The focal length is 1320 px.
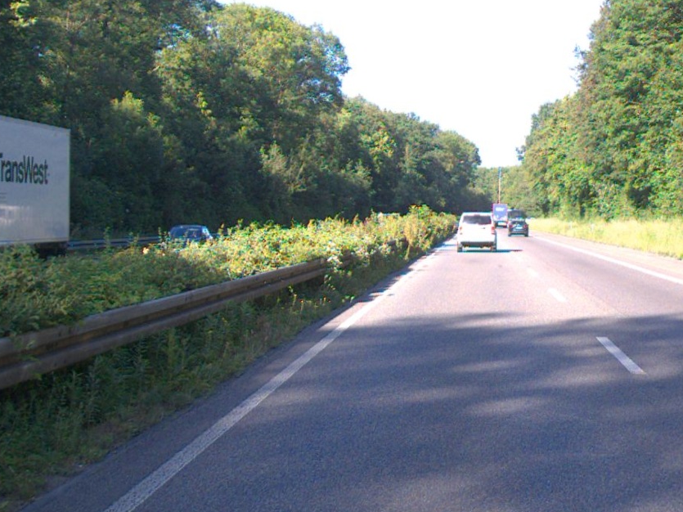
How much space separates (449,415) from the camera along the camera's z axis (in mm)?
10479

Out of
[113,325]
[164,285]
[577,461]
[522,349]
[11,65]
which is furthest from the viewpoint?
[11,65]

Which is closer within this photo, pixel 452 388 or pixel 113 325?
pixel 113 325

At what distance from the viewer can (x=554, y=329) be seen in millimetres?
18649

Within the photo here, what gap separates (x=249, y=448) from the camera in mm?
9111

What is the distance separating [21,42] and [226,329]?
42150 mm

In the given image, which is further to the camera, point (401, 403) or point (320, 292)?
point (320, 292)

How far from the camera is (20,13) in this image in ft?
177

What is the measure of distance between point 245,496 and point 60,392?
2.34 metres

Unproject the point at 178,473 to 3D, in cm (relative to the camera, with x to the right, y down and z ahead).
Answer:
(-97, 125, 823)

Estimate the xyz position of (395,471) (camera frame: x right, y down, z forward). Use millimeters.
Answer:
(334, 1259, 8170)

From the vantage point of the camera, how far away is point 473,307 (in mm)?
23479

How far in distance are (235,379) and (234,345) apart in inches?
61.9

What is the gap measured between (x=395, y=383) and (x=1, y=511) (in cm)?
604

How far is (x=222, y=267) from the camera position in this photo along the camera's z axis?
17208 mm

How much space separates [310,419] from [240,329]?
533 centimetres

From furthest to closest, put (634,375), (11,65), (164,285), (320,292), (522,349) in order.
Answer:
(11,65)
(320,292)
(522,349)
(164,285)
(634,375)

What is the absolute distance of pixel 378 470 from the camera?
8189 mm

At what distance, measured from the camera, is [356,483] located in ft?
25.6

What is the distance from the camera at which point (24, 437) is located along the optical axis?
838cm

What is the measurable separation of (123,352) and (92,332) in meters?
0.95

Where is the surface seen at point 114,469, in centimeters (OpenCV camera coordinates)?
(-137, 124, 832)

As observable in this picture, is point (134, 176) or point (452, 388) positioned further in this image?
point (134, 176)
